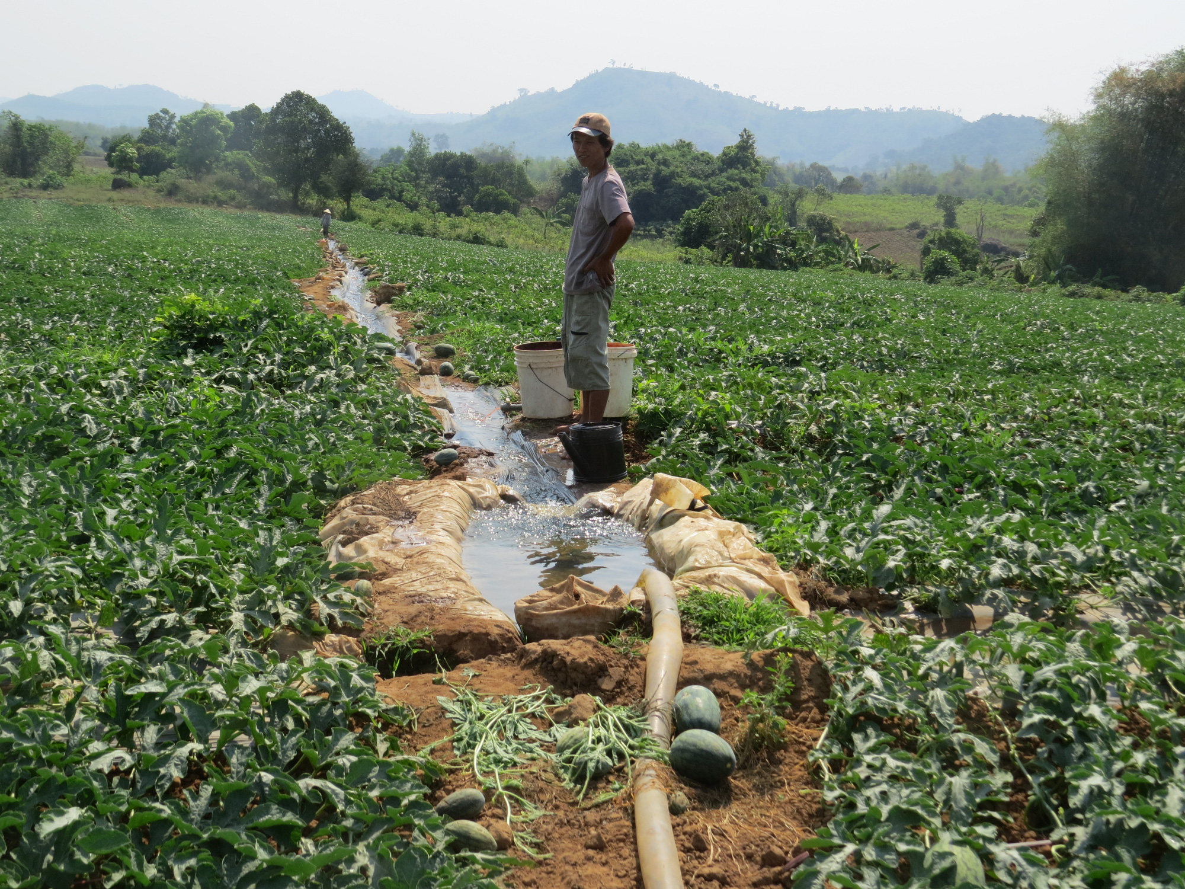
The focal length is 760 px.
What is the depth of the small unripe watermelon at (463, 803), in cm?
238.5
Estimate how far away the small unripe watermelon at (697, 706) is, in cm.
280.7
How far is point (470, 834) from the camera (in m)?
2.238
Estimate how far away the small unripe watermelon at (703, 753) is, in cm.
260.5
